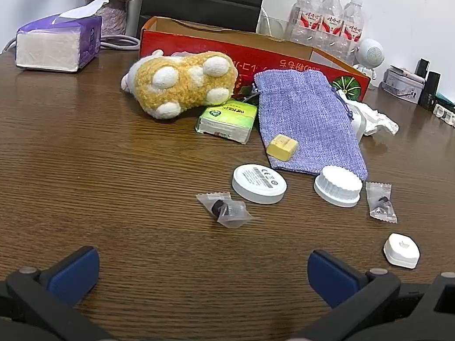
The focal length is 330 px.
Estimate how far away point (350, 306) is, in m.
0.074
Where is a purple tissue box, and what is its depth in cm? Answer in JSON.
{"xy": [61, 46], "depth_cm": 39.5}
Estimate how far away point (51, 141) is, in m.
0.253
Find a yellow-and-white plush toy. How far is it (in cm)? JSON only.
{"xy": [166, 84], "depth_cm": 29.4}
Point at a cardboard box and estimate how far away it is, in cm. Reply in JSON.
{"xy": [254, 52], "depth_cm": 39.7}
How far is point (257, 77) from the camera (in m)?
0.349
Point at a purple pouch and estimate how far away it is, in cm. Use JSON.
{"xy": [300, 106], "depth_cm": 33.2}
